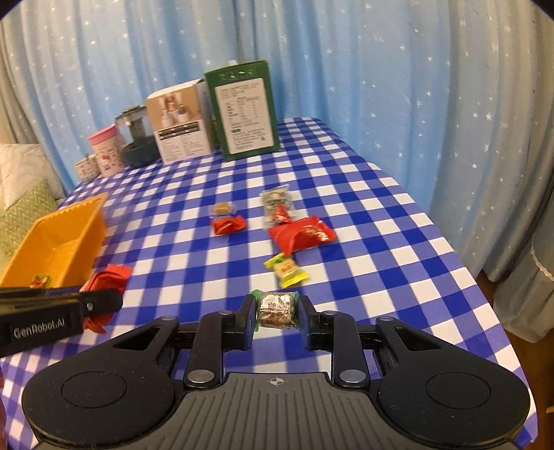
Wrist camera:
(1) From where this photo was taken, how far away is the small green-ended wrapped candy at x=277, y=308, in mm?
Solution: 127 mm
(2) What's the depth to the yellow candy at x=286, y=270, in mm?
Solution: 278 mm
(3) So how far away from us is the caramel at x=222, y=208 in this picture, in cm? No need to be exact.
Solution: 39 cm
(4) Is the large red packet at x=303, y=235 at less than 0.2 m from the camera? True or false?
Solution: False
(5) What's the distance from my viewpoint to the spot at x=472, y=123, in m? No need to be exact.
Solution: 0.62 m
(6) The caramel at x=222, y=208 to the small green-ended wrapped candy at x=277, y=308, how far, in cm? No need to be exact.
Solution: 29 cm
